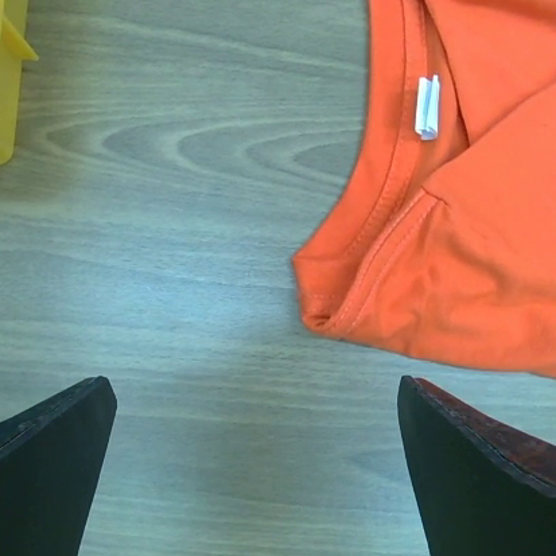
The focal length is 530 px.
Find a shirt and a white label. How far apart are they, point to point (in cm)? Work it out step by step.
Shirt: at (541, 202), depth ≈ 24.7 cm
White label: at (428, 108), depth ≈ 24.1 cm
Offset across the image ≈ 6.9 cm
Depth offset = 24.7 - 24.1 = 0.6 cm
Straight-line distance = sqrt(offset across the image^2 + depth offset^2) = sqrt(6.9^2 + 0.6^2) = 6.9 cm
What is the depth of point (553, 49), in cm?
25.6
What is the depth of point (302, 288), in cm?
25.0
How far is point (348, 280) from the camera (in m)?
0.248
